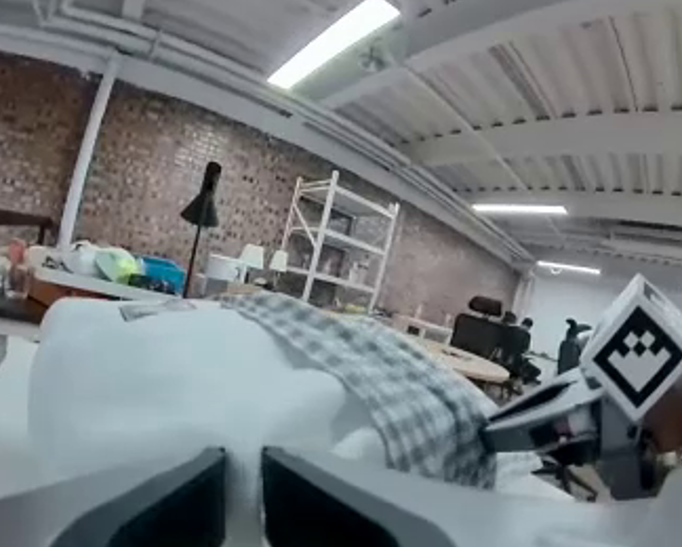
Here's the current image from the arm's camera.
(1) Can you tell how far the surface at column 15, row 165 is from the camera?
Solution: The distance from the camera to the surface at column 15, row 165 is 5.6 ft.
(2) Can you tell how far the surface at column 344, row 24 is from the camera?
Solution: The distance from the camera to the surface at column 344, row 24 is 5.2 ft.
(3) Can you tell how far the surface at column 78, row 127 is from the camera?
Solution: The distance from the camera to the surface at column 78, row 127 is 6.7 ft.
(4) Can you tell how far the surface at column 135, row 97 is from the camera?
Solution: The distance from the camera to the surface at column 135, row 97 is 7.6 ft.
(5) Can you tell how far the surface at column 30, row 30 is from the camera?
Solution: The distance from the camera to the surface at column 30, row 30 is 4.8 ft.
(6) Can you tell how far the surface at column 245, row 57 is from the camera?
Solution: The distance from the camera to the surface at column 245, row 57 is 9.1 ft.
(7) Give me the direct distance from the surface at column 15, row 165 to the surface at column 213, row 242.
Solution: Measured point to point, the surface at column 15, row 165 and the surface at column 213, row 242 are 6.6 ft apart.
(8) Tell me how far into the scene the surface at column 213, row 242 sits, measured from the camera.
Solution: The estimated depth of the surface at column 213, row 242 from the camera is 9.8 ft.
